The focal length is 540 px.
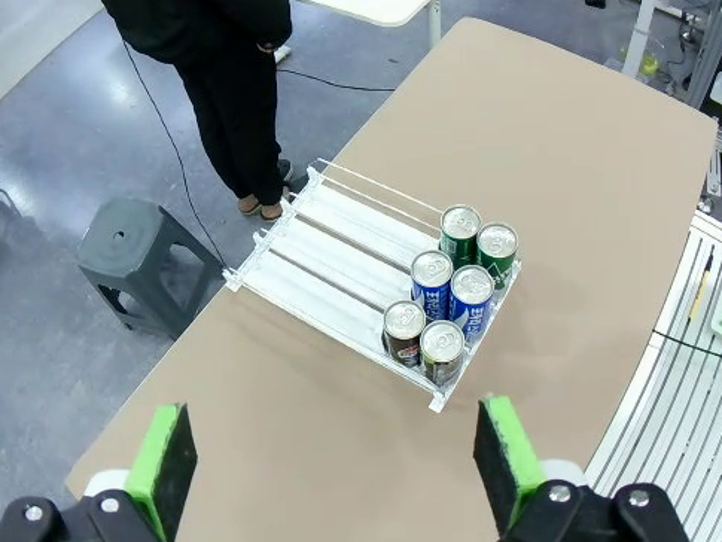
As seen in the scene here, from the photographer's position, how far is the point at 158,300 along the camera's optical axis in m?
1.538

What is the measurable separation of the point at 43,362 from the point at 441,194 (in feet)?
5.557

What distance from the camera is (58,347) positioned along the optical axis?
180.3cm

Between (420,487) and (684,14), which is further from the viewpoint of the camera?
(684,14)

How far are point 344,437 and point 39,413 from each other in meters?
1.546

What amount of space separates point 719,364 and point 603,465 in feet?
0.952

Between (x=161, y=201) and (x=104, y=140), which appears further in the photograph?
(x=104, y=140)

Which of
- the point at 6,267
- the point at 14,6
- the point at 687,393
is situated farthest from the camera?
the point at 14,6

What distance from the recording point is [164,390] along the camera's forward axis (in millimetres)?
753

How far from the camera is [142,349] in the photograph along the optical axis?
1779 mm

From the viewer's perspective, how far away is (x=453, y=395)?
27.96 inches

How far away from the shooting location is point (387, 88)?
2.247 m

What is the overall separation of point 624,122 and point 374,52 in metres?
1.706

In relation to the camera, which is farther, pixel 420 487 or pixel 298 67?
pixel 298 67

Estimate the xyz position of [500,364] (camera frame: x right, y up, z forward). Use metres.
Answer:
(0.195, -0.130, 0.723)

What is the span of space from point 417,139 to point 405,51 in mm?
1643

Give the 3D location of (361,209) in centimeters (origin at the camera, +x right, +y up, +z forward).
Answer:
(0.0, 9.9, 85.9)

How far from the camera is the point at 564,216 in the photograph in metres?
0.817

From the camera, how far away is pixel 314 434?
70.6 cm

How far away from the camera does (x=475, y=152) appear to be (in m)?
0.891

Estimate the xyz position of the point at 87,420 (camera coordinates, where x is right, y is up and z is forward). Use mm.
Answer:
(-955, -539, 1663)

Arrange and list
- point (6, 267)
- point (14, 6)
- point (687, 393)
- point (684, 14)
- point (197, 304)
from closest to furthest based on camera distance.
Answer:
point (687, 393)
point (197, 304)
point (6, 267)
point (684, 14)
point (14, 6)

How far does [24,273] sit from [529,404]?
211.9cm
